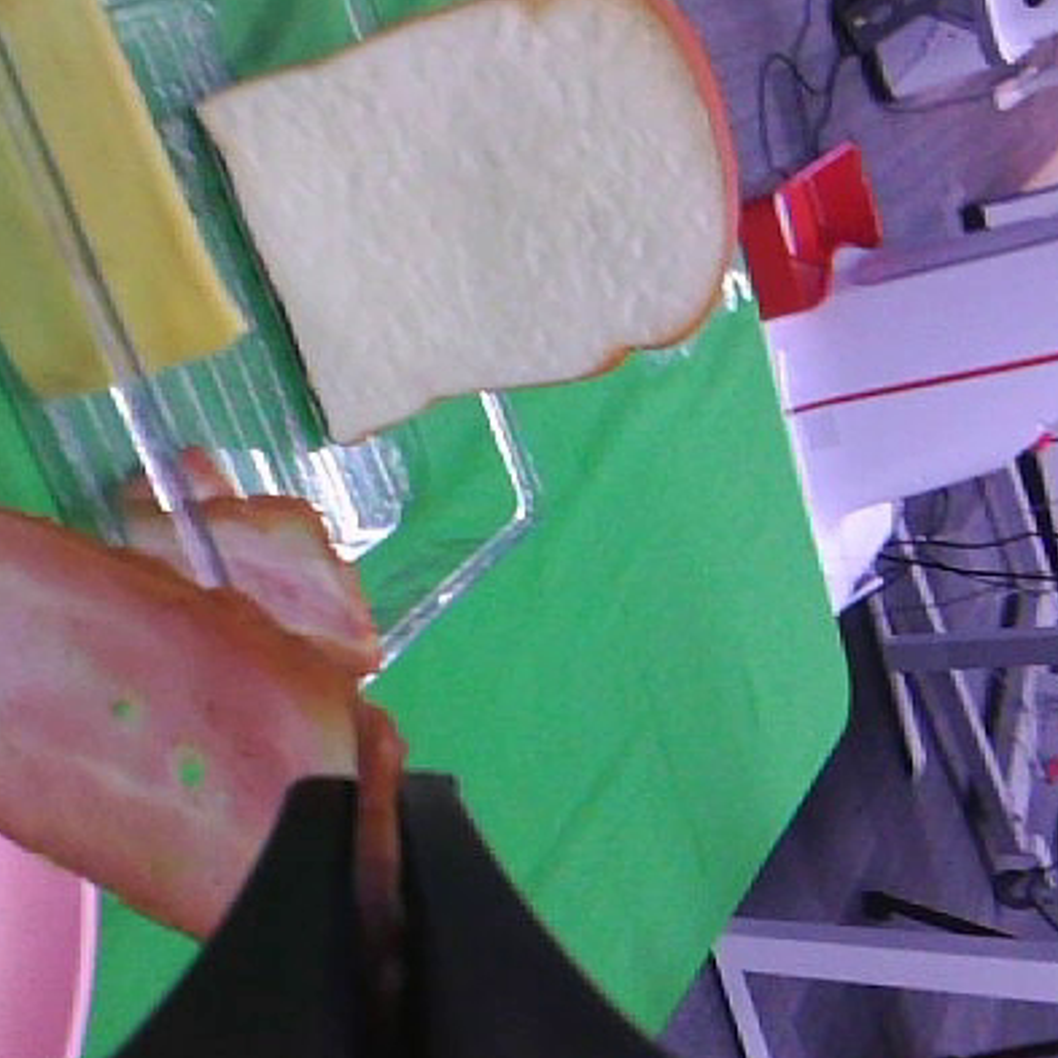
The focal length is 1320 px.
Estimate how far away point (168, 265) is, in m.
0.264
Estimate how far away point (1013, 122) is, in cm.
377.9
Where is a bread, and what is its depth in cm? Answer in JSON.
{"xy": [488, 192], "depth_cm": 34.4}
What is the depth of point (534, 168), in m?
0.335
